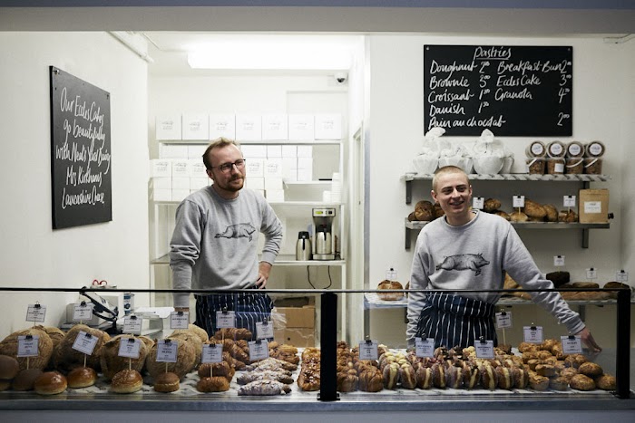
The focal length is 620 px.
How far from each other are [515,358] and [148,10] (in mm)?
1723

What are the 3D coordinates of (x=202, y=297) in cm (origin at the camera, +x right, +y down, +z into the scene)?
(-37, 28, 203)

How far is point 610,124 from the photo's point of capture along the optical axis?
4473 mm

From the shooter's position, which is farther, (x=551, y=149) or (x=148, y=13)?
(x=551, y=149)

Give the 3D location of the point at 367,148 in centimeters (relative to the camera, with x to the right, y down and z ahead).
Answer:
(36, -46, 449)

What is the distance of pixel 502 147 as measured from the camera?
4281mm

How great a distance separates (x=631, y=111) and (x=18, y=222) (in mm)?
3972

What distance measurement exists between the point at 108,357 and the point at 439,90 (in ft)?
10.4

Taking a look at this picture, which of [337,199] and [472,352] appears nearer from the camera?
[472,352]

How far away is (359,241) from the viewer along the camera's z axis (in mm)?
5559

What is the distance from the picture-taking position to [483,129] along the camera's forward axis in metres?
4.45

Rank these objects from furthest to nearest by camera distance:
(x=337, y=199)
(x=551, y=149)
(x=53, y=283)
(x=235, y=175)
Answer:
1. (x=337, y=199)
2. (x=551, y=149)
3. (x=53, y=283)
4. (x=235, y=175)

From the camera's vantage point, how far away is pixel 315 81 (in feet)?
22.5

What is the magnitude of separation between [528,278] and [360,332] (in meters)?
0.86

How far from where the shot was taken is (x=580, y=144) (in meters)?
4.33

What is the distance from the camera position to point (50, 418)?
1908mm

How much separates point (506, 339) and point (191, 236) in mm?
1391

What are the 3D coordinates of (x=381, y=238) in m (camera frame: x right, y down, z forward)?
(0.46, 0.20, 4.49)

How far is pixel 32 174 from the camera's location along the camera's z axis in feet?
9.91

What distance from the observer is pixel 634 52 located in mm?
4414

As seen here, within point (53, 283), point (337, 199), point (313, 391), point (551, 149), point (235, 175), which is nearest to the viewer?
point (313, 391)

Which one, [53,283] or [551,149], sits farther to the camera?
[551,149]

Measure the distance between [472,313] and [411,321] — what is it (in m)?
0.28
